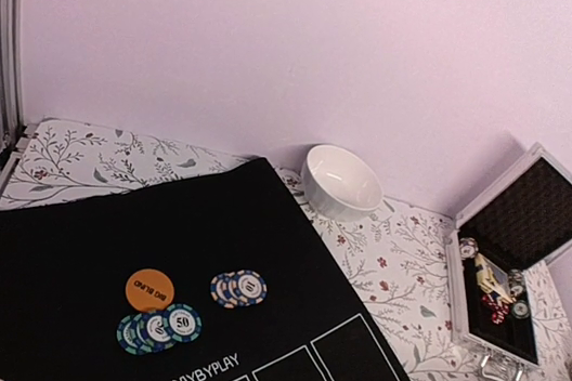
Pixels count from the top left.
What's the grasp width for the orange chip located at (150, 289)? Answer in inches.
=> I'd put it at 1.9 in.
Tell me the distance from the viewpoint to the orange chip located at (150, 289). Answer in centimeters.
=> 35.7 cm from the camera.
